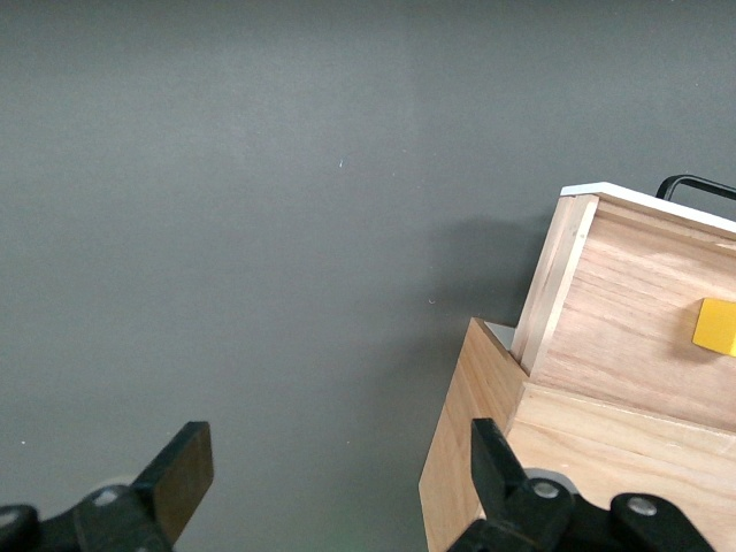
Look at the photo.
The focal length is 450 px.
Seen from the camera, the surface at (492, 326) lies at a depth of 557 mm.
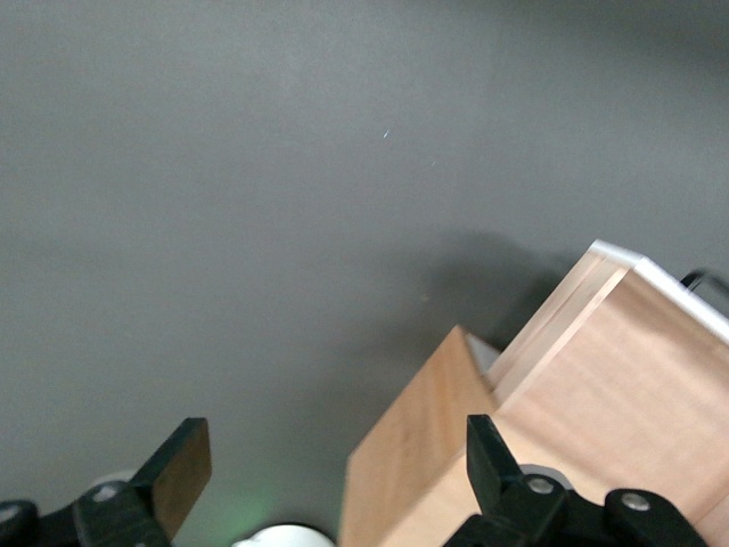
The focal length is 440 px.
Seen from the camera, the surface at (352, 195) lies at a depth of 531 mm.
